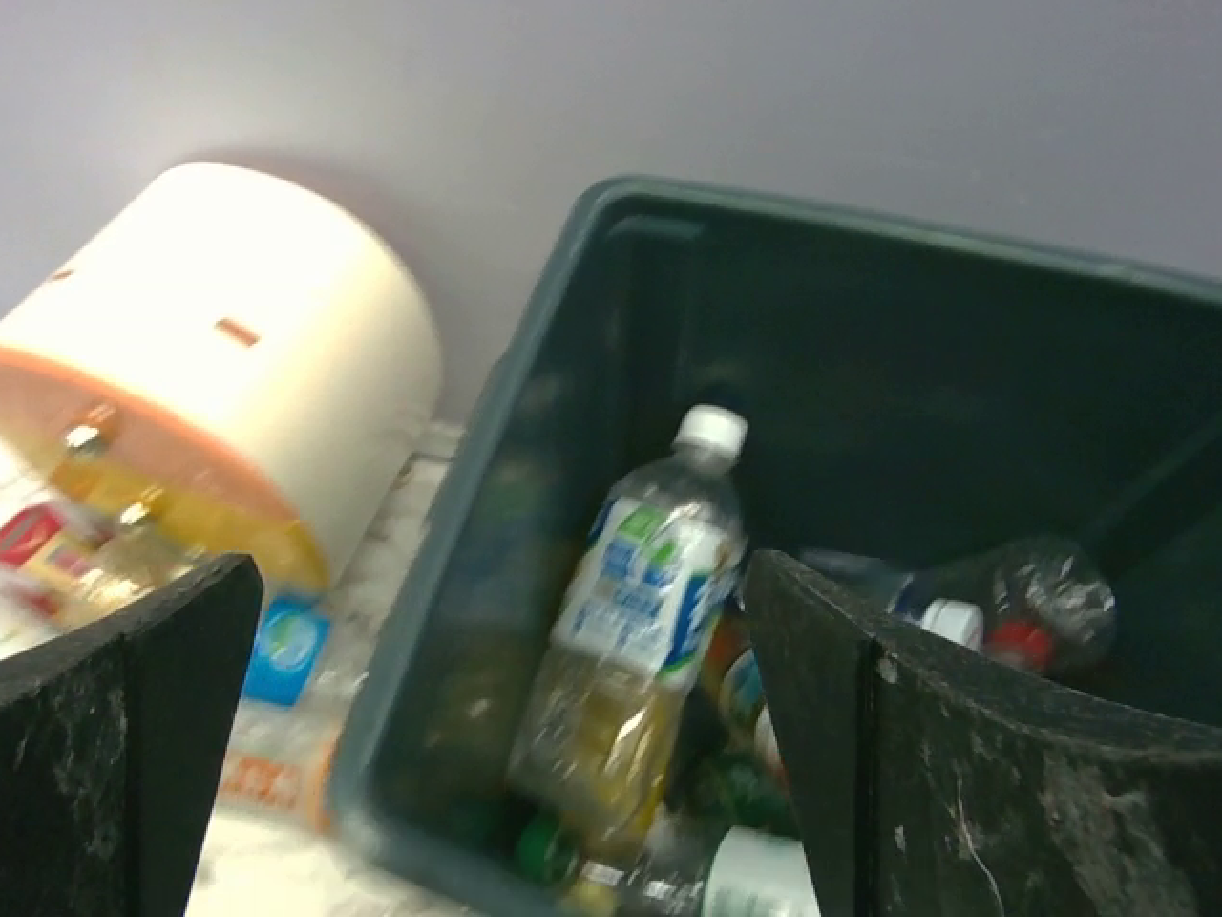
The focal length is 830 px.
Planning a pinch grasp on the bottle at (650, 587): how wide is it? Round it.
6 centimeters
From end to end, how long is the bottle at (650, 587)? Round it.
20 centimeters
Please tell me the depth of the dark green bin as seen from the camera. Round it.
35 centimeters
